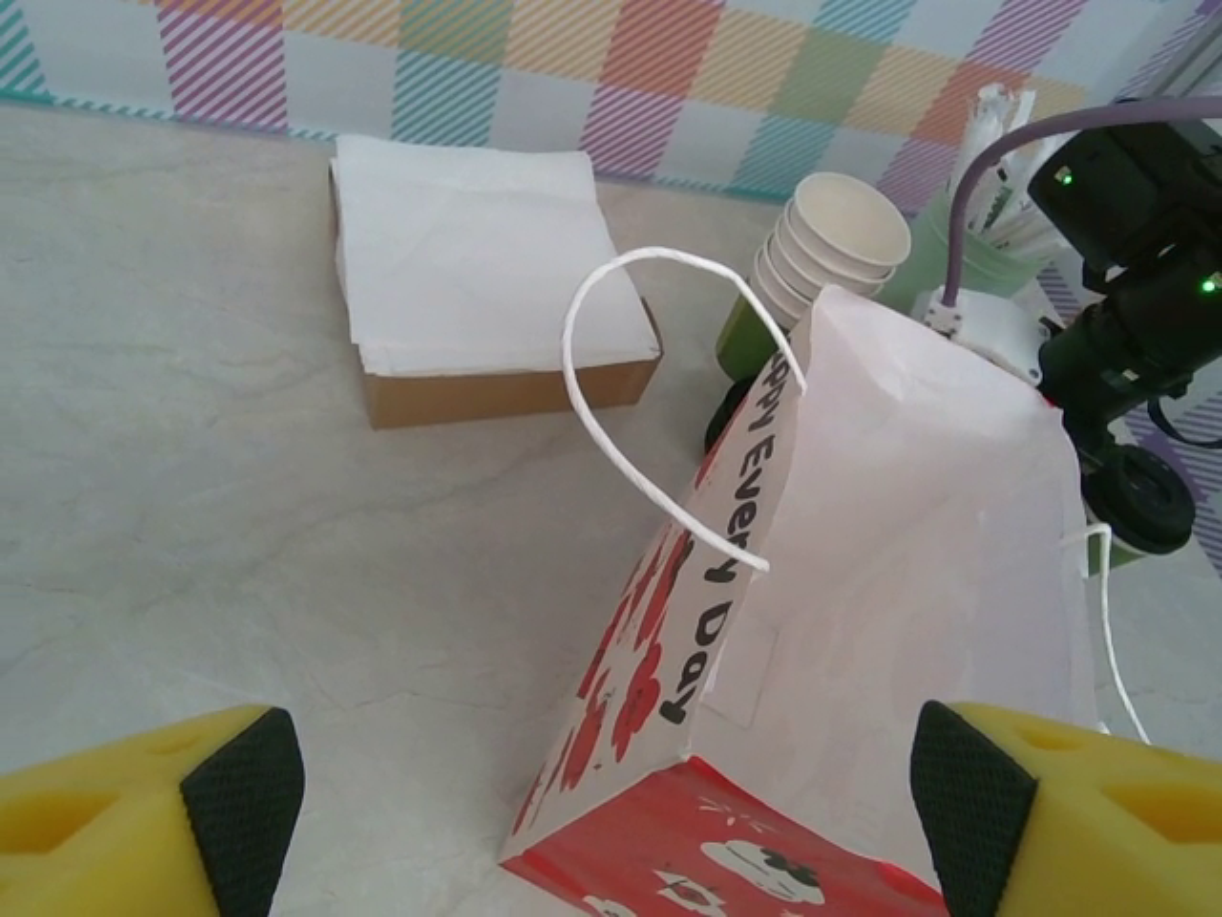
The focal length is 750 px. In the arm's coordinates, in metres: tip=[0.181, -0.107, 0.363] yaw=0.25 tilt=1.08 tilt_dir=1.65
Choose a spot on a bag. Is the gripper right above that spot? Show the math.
Bag: pixel (888, 497)
Spot straight below the gripper: (385, 914)
Offset right in the picture ≈ 0.202 m
Offset up in the picture ≈ 0.170 m
Picture right, in the arm's axes = (cos(yaw), sin(yaw)) = (cos(0.25), sin(0.25)) = (0.969, 0.247)
Picture up, in the arm's axes = (-sin(yaw), cos(yaw)) = (-0.247, 0.969)
Move = offset right · picture right + offset up · picture up = 0.202 · (0.969, 0.247) + 0.170 · (-0.247, 0.969) = (0.154, 0.215) m
Target = tip + move = (0.181, -0.107) + (0.154, 0.215) = (0.335, 0.108) m
Length of the move = √(0.154² + 0.215²) = 0.264 m
Lined up (within 0.02 m)? 0.264 ≥ 0.02, so no
